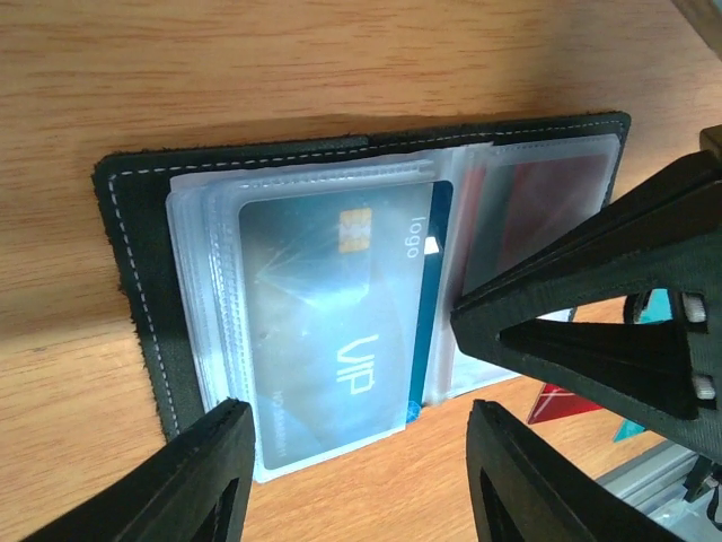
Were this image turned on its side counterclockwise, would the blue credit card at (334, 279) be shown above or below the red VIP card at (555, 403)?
below
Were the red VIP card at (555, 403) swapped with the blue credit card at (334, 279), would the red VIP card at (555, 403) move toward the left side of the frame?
yes
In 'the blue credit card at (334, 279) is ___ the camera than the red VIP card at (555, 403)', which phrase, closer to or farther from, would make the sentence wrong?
farther from
